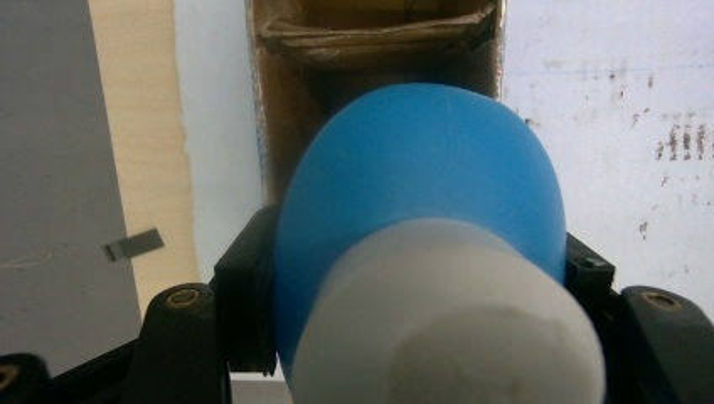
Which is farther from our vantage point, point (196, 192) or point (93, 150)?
point (93, 150)

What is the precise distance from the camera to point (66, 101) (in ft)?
3.24

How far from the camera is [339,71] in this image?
27.8 cm

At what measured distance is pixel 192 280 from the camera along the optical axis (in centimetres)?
38.0

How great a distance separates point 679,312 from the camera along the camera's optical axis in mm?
74

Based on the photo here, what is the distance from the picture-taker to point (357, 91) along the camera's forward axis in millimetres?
314

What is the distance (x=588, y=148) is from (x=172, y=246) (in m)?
0.41

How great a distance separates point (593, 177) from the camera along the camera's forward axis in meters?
0.32

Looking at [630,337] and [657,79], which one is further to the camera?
[657,79]

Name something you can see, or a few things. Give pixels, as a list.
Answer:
- white cap (421,253)

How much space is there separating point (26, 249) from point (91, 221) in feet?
0.78

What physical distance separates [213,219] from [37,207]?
1.05 metres

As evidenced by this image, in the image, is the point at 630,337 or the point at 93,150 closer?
the point at 630,337

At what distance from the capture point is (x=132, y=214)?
0.37m

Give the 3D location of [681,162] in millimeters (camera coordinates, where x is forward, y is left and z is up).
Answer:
(315, -281, 35)

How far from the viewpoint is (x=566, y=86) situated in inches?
12.05

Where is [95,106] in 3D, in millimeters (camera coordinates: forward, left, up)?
(984, 712, 260)

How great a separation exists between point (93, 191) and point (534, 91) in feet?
3.80
